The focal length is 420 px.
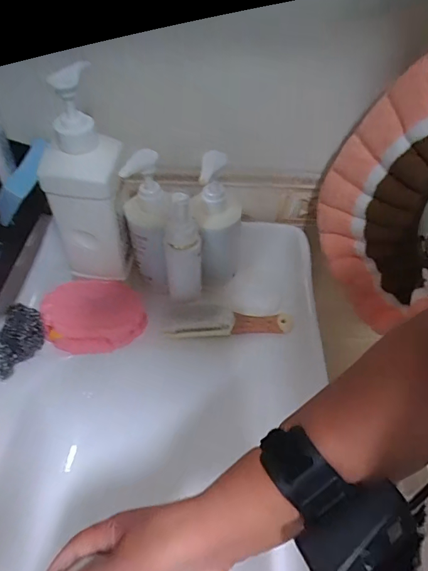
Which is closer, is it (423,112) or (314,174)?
(423,112)

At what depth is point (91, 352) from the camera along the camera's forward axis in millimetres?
521

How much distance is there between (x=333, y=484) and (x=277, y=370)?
10.70 inches

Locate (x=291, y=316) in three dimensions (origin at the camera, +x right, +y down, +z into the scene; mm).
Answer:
(100, 40, 538)

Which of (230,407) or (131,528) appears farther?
(230,407)

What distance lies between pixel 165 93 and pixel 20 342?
1.181 feet

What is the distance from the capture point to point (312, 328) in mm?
540

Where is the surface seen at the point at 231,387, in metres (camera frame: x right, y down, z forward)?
(0.023, 0.133, 0.544)

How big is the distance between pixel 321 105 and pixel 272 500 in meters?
0.371

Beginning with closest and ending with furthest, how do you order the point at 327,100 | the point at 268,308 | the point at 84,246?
the point at 327,100 → the point at 84,246 → the point at 268,308

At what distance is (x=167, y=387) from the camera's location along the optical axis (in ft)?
1.775

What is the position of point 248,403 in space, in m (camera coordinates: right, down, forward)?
(0.045, 0.154, 0.546)

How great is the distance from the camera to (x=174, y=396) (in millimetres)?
542

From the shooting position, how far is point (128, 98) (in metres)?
0.586

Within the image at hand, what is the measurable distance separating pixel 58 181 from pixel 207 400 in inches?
12.63

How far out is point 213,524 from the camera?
0.271m

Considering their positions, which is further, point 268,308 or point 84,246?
point 268,308

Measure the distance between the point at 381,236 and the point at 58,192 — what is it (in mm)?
393

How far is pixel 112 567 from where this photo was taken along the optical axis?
27.1cm

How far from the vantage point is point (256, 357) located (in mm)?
537

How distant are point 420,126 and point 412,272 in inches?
8.27

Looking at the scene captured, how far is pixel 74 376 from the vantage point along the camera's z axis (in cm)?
52.3

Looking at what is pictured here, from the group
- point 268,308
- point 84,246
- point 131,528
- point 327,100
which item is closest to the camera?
point 131,528
